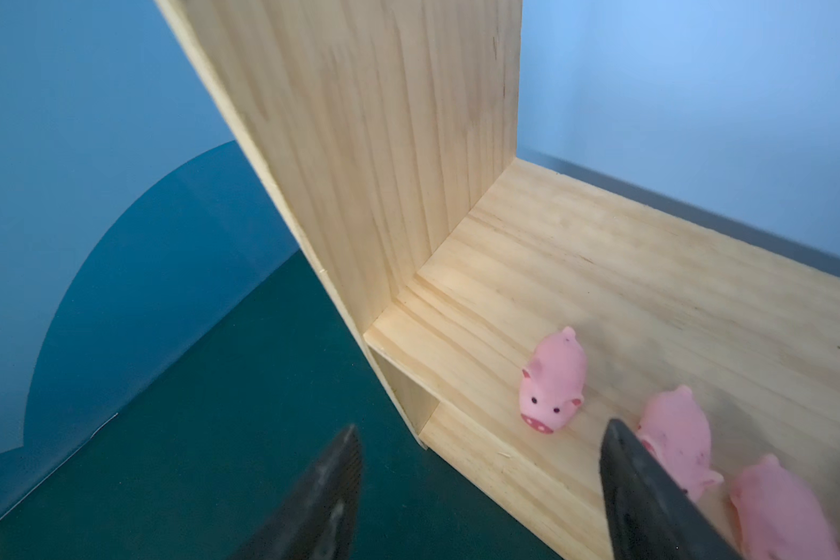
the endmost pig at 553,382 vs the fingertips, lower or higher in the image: Higher.
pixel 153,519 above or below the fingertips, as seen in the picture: Below.
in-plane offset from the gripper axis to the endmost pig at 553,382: Right by 2 inches, then down by 2 inches.
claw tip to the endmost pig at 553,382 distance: 4 inches.
